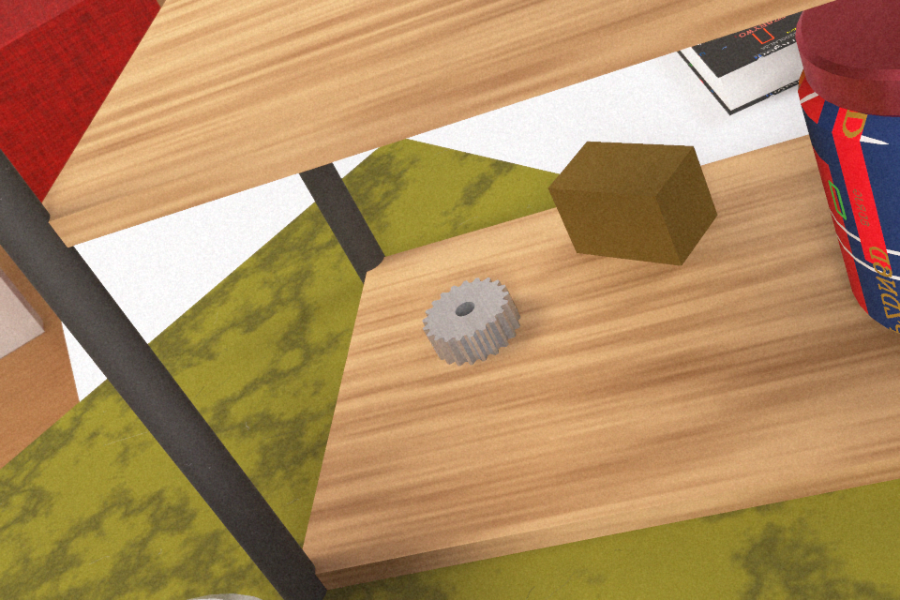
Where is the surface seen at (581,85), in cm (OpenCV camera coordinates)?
(6.6, -10.7, 59.6)

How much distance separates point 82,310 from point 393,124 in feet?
0.343

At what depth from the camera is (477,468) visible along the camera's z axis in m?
0.406

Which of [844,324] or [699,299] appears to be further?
[699,299]

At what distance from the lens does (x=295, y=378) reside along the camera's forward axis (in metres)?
0.505

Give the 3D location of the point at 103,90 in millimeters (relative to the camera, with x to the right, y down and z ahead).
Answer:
(-655, -396, 2254)

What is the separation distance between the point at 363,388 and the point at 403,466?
0.174 feet

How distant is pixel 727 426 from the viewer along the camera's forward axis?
374 millimetres

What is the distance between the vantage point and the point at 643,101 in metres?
0.560

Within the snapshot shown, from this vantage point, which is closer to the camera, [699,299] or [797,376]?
[797,376]

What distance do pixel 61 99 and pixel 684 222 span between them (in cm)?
199.9

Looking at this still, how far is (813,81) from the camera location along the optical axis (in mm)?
332

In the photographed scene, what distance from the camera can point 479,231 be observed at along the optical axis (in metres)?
0.516

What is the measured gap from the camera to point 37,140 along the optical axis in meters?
2.249

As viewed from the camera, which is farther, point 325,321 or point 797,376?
point 325,321

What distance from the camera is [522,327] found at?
0.454 metres

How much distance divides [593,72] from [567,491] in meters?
0.158
